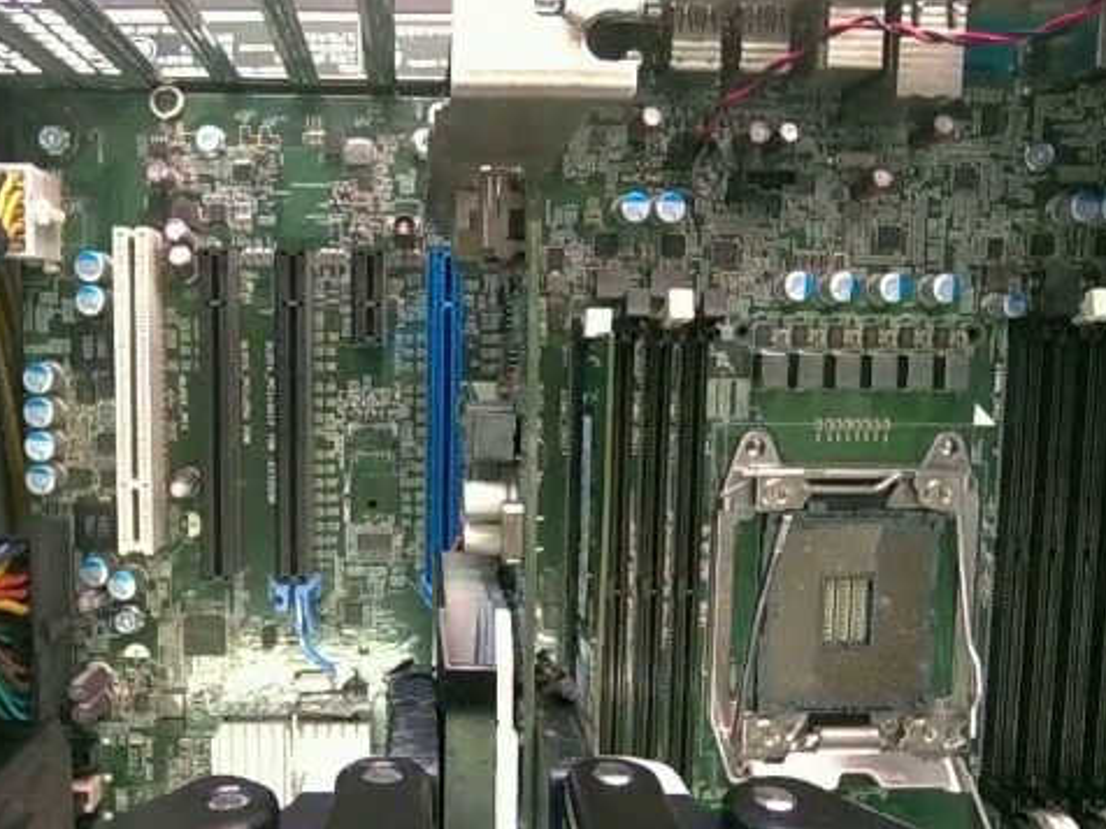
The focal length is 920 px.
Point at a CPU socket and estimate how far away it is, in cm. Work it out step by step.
Pixel: (846, 669)
Edge pixels: (844, 777), (848, 468)
Apparent size = sqrt((848 - 844)**2 + (777 - 468)**2) = 309 px
True size ~ 8.7 cm
Depth = focal length * true size / apparent size = 920 * 8.7 / 309 = 25.9 cm
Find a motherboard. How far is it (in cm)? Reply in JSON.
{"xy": [807, 368], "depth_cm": 24.8}
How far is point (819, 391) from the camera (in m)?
0.255
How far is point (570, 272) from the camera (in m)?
0.251
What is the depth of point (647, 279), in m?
0.251
